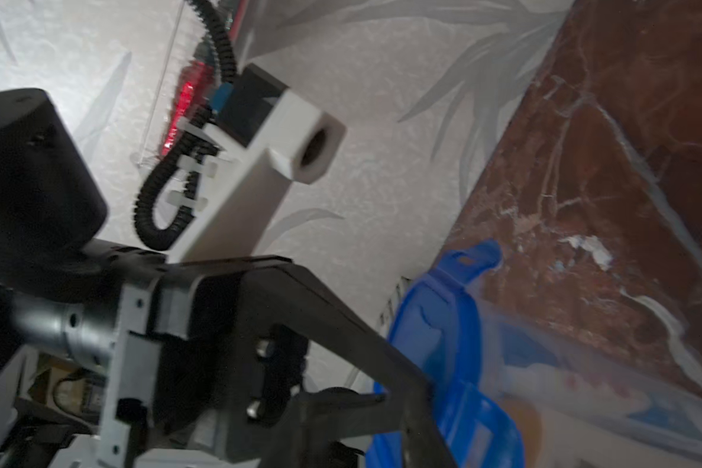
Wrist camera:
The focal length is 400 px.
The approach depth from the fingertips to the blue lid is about 2.4 inches.
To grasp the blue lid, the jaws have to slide right.
